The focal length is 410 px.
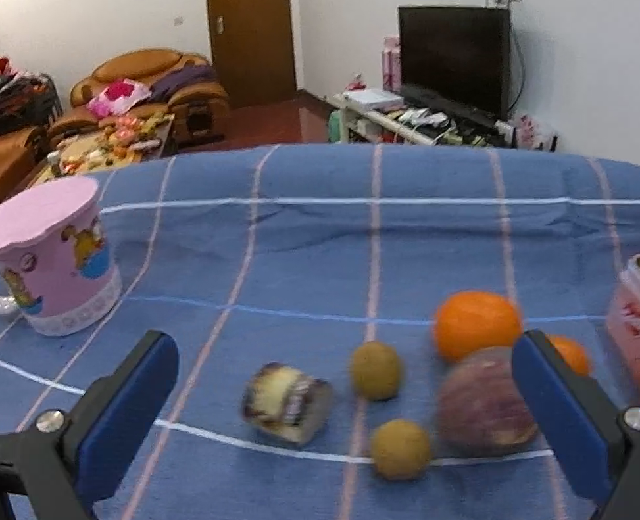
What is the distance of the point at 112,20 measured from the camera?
3.091 meters

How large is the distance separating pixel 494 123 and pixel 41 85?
3.851m

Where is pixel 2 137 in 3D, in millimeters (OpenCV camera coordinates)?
(-2764, -950, 2551)

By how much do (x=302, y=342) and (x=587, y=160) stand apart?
0.846 feet

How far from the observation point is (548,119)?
127.9 cm

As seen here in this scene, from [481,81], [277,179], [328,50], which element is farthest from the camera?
[328,50]

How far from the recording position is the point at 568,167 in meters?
0.260

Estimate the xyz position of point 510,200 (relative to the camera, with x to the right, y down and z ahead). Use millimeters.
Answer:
(133, -40, 259)

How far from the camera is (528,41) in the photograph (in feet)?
4.061

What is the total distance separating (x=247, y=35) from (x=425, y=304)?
421.7 centimetres

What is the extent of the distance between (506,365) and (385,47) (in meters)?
2.318

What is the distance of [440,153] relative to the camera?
11.33 inches

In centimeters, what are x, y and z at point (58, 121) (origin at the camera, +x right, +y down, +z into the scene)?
(-212.0, -103.8, 260.3)

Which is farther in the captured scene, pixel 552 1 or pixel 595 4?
pixel 552 1

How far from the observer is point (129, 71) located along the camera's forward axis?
3106 mm

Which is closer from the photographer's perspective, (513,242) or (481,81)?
(513,242)

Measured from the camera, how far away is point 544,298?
0.761ft

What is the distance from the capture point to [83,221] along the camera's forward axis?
226 millimetres

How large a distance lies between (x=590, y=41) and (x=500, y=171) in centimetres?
122.5

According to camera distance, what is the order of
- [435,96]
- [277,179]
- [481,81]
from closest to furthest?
1. [277,179]
2. [481,81]
3. [435,96]

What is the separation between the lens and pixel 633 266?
7.02 inches

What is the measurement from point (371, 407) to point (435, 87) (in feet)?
5.929

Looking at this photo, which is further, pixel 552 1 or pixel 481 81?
pixel 481 81
